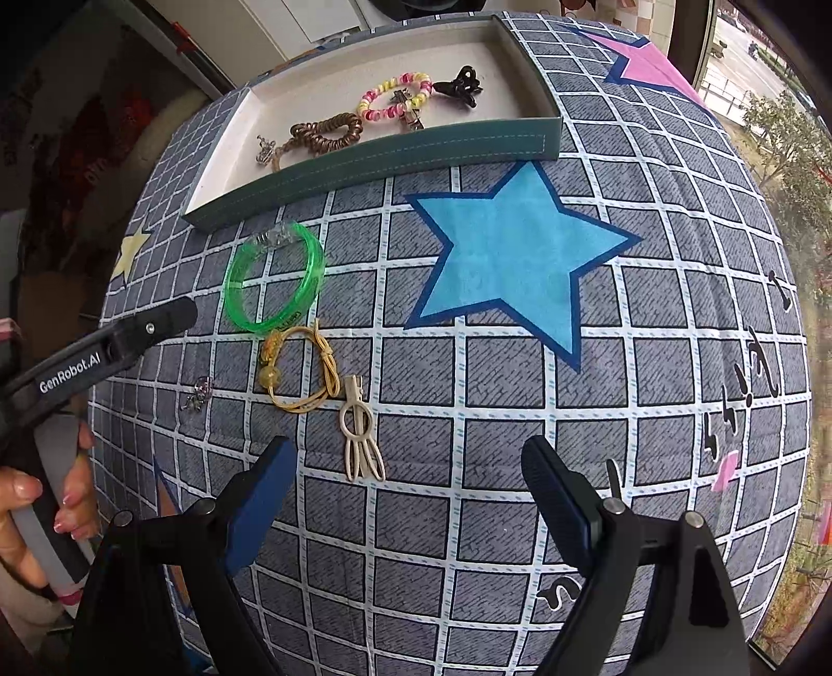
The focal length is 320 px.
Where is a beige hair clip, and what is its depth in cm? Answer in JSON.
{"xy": [362, 454], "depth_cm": 15.6}
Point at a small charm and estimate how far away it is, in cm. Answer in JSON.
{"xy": [203, 388], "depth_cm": 19.7}
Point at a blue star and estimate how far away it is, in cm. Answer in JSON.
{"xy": [518, 252], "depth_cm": 15.5}
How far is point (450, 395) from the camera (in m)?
0.152
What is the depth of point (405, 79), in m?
0.198
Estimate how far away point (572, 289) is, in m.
0.144
